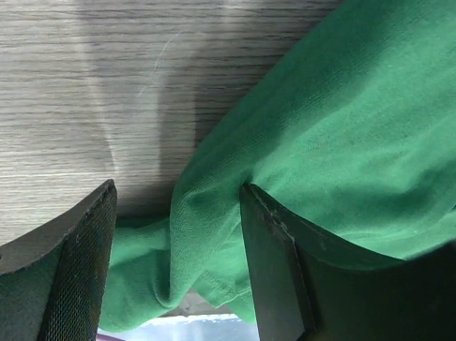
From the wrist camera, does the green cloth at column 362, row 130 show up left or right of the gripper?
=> right
